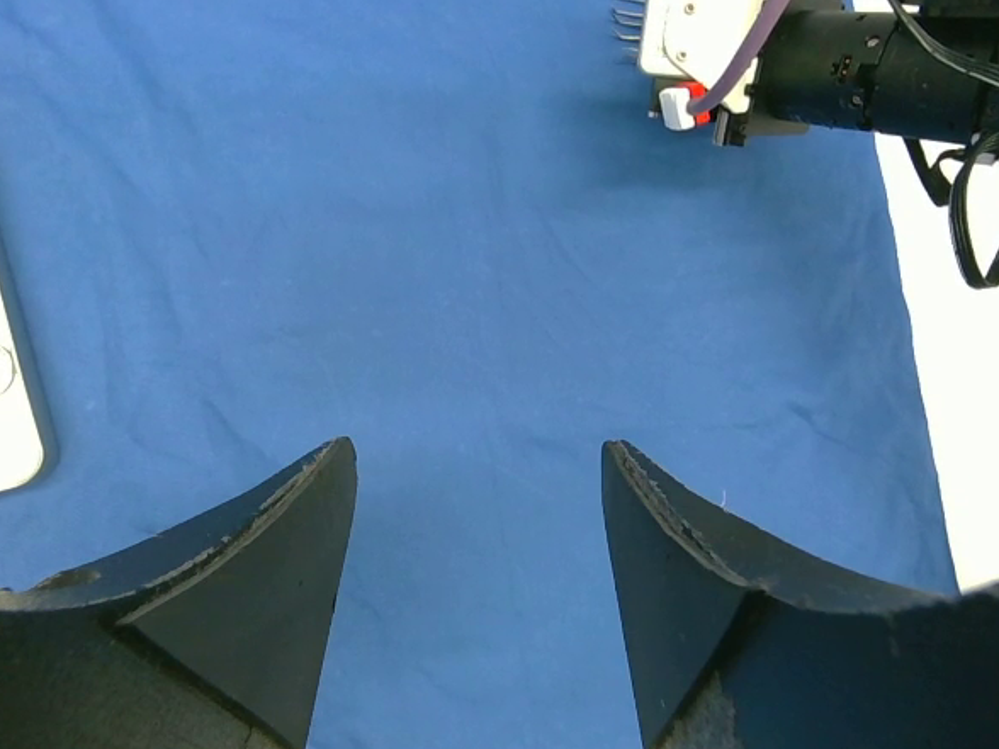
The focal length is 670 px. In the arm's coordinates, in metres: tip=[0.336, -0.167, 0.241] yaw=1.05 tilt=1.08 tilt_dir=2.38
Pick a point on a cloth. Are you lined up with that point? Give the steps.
Cloth: at (372, 201)
Where the gripper would land if lowered straight down: (330, 462)
Gap right in the image ≈ 0.016 m
Gap up in the image ≈ 0.145 m
Image right, in the arm's axes = (cos(yaw), sin(yaw)) = (cos(1.05), sin(1.05)) = (0.498, 0.867)
Image up, in the arm's axes = (-sin(yaw), cos(yaw)) = (-0.867, 0.498)
Move = gap right × image right + gap up × image up = 0.016 × (0.498, 0.867) + 0.145 × (-0.867, 0.498) = (-0.118, 0.086) m
New position = tip + move = (0.336, -0.167) + (-0.118, 0.086) = (0.218, -0.081) m
Distance to move = √((-0.118)² + 0.086²) = 0.146 m
Lined up (within 0.02 m)? 0.146 ≥ 0.02, so no
